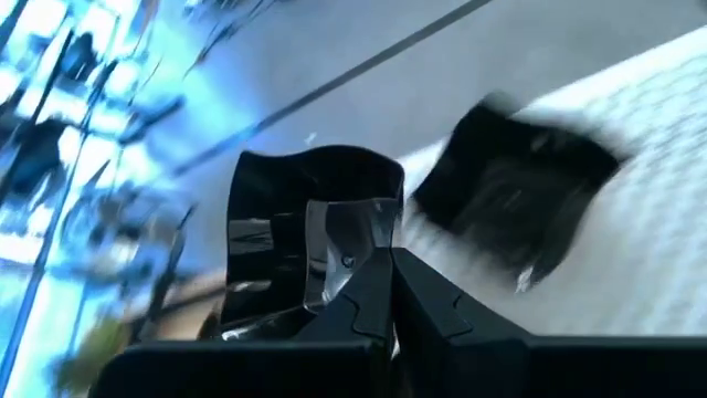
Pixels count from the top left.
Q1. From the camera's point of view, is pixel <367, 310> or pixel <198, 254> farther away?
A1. Pixel <198, 254> is further away.

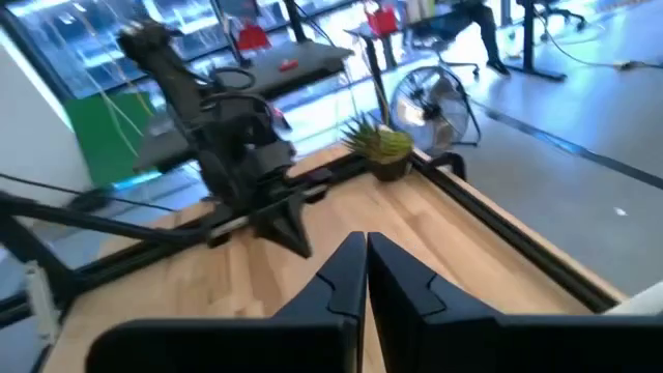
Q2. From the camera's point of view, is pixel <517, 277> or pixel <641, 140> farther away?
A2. Pixel <641, 140> is further away.

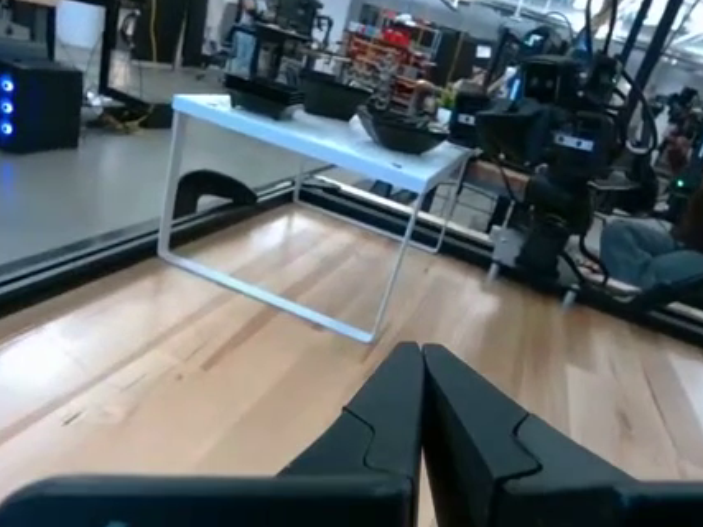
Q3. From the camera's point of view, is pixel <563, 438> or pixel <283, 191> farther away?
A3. Pixel <283, 191> is further away.

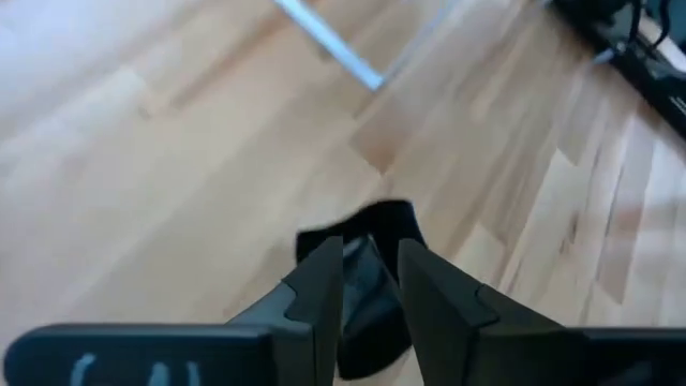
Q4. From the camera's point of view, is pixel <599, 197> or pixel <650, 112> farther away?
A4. Pixel <650, 112> is further away.

